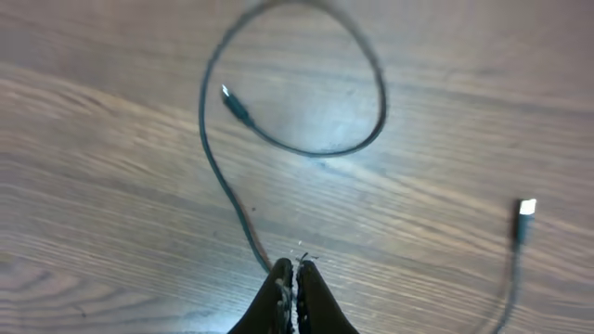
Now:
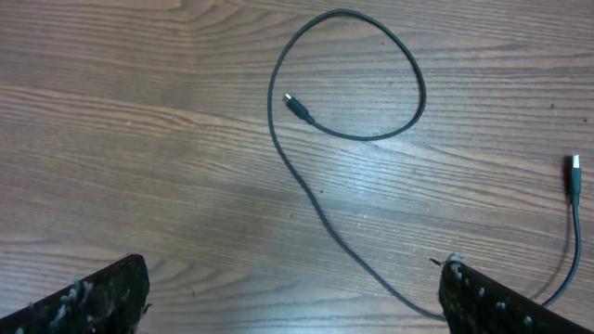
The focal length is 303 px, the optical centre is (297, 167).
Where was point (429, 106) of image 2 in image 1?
[388, 126]
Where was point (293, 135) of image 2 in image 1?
[228, 140]
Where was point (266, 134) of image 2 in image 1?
[196, 133]
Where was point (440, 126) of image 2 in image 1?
[396, 151]
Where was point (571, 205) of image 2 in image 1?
[514, 251]
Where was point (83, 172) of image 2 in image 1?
out of view
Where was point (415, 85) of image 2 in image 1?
[375, 100]
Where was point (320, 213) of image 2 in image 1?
[248, 235]
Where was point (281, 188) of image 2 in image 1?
[206, 200]
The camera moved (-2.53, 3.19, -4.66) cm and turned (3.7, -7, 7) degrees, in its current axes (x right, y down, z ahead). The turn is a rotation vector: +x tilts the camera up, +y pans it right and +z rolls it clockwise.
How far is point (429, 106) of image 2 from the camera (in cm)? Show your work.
Match in image 1: (388, 126)
Lens distortion: small
Without the rotation = (388, 126) rotated by (-3.7, 7, -7) degrees = (424, 131)
Parallax in y = 131 − 106 = 25 px
Pixels from centre = 131 − 167 = -36 px
Depth = (focal length × move down − pixels from centre × move ahead) ÷ parallax = (303 × 3.19 − (-36) × (-4.66)) ÷ 25 = (966.57 − 167.76) ÷ 25 = 798.81 ÷ 25 = 32.0 cm
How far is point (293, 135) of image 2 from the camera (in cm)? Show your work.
Match in image 1: (228, 140)
Lens distortion: small
Without the rotation = (228, 140) rotated by (-3.7, 7, -7) degrees = (265, 166)
Parallax in y = 166 − 135 = 31 px
Pixels from centre = 166 − 167 = -1 px
Depth = (focal length × move down − pixels from centre × move ahead) ÷ parallax = (303 × 3.19 − (-1) × (-4.66)) ÷ 31 = (966.57 − 4.66) ÷ 31 = 961.91 ÷ 31 = 31.0 cm
